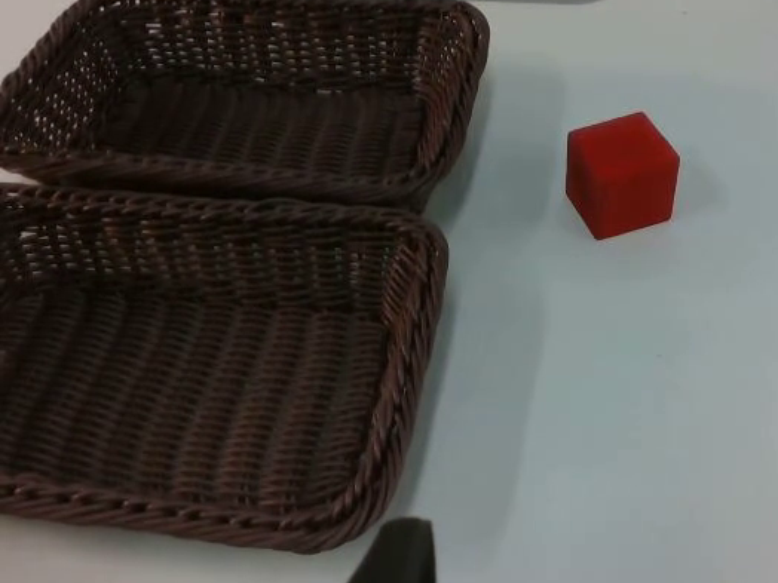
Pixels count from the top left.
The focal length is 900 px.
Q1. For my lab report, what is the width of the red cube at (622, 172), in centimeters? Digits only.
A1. 7

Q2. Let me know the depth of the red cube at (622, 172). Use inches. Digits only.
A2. 20

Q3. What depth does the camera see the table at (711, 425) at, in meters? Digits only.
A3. 0.45

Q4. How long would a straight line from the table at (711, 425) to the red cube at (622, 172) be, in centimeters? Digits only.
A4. 15

